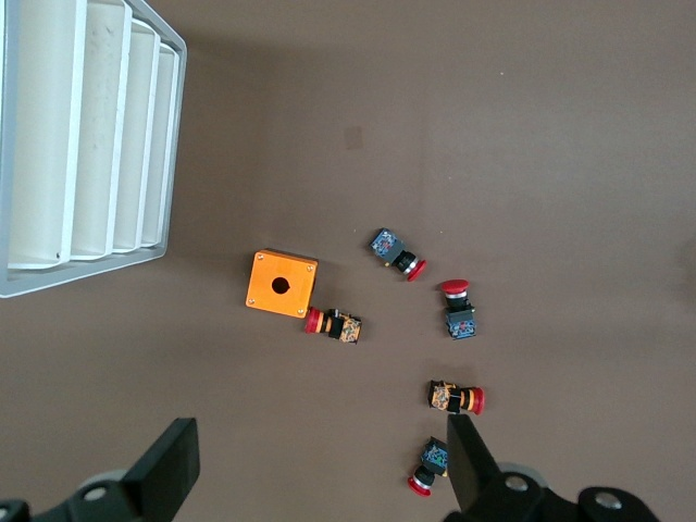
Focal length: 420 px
Q1. farther from camera: the spot at column 28, row 247 or the spot at column 598, row 383?
A1. The spot at column 598, row 383

Q2. Straight-line distance, the spot at column 197, row 49 to the spot at column 28, row 247?
A2. Around 34 centimeters

Q3. What depth does the camera see the spot at column 228, row 473 at?
A3. Around 63 centimeters

Q4. Let me know the depth of the spot at column 442, row 252.
A4. Around 59 centimeters

Q5. Let me know the depth of the spot at column 197, row 49.
A5. Around 55 centimeters

Q6. depth of the spot at column 197, row 331
A6. Around 60 centimeters

Q7. From the camera, how far is the spot at column 580, row 289?
A7. Around 60 centimeters

